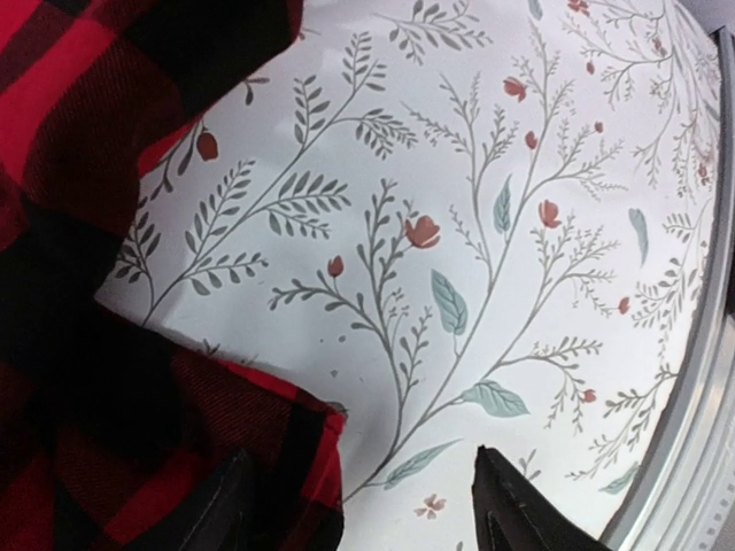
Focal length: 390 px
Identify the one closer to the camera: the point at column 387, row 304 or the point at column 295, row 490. The point at column 295, row 490
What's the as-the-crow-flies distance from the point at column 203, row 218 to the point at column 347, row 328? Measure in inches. ~2.3 inches
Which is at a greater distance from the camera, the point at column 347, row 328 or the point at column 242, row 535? The point at column 347, row 328
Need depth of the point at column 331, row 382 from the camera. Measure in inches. ~4.8 inches
